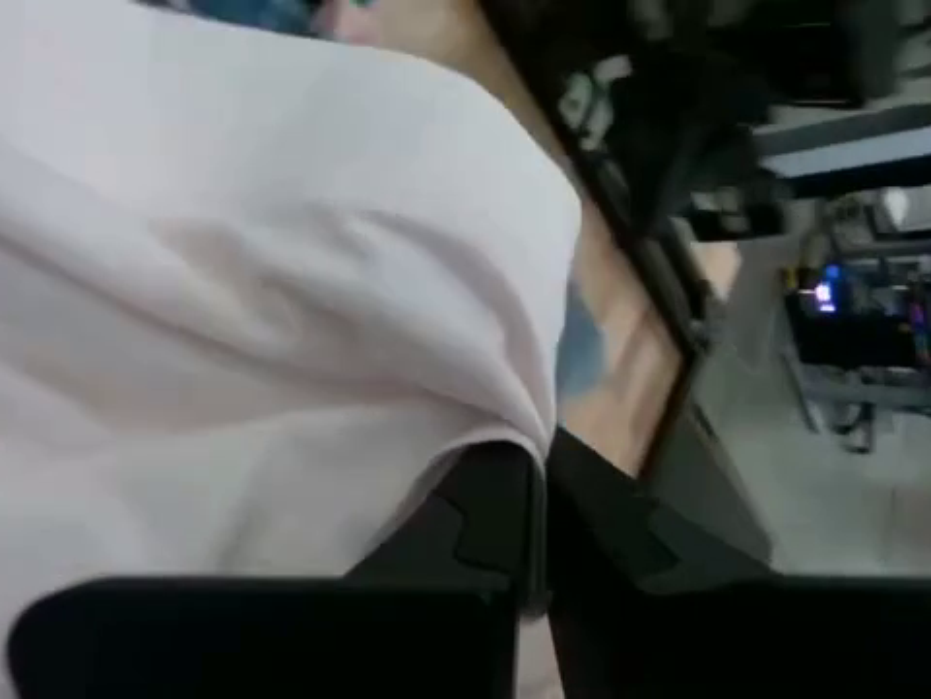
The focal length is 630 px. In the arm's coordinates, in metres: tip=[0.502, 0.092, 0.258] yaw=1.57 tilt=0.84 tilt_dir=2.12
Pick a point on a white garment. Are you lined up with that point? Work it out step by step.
White garment: at (487, 428)
Going straight down, the gripper lands at: (94, 404)
Error right in the picture ≈ -0.011 m, ignoring height (the point only appears right of the landing spot because of the viewpoint)
Error up in the picture ≈ 0.006 m, ignoring height (the point only appears below the landing spot because of the viewpoint)
Picture right, in the arm's axes = (cos(yaw), sin(yaw)) = (cos(1.57), sin(1.57)) = (0.001, 1.000)
Picture up, in the arm's axes = (-sin(yaw), cos(yaw)) = (-1.000, 0.001)
Move = error right × picture right + error up × picture up = -0.011 × (0.001, 1.000) + 0.006 × (-1.000, 0.001) = (-0.006, -0.011) m
Goal = tip + move = (0.502, 0.092) + (-0.006, -0.011) = (0.496, 0.081) m
Distance to move = √((-0.006)² + (-0.011)²) = 0.013 m
Lined up (within 0.02 m)? 0.013 < 0.02, so yes
